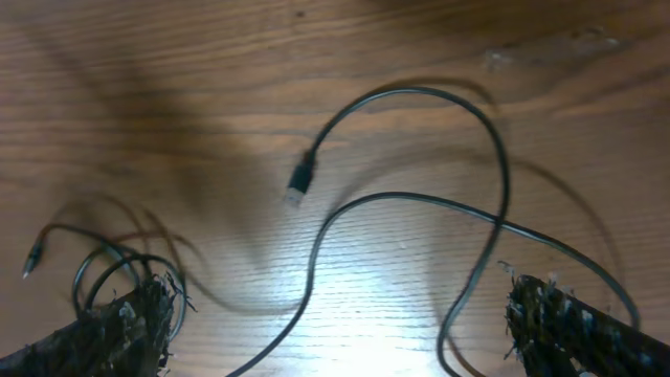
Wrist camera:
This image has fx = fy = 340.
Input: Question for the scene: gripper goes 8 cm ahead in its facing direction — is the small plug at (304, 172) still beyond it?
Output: yes
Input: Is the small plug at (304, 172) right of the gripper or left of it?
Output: left
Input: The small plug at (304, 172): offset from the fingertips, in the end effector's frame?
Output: 2.1 cm to the left, 2.2 cm down, 15.6 cm forward
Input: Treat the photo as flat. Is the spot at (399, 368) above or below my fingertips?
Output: below
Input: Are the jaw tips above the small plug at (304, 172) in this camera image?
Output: no
